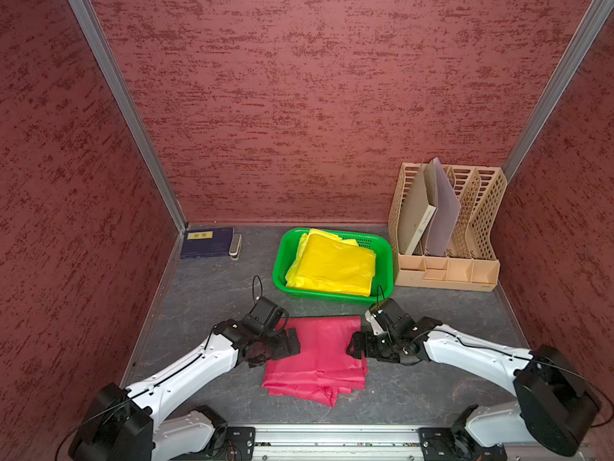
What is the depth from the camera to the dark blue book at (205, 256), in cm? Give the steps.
True size: about 18.1 cm
Edges: (180, 258), (230, 255)
Size in pixels = sqrt((230 - 180)^2 + (258 - 255)^2) = 50 px
Focal length: about 310 px
Depth = focal length * true size / size in pixels = 310 * 18.1 / 50 = 112.2 cm
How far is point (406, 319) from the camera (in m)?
0.695
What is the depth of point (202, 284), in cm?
105.4
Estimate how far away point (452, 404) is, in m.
0.820
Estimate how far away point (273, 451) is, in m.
0.744
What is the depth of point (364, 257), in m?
1.043
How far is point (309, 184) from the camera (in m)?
1.119
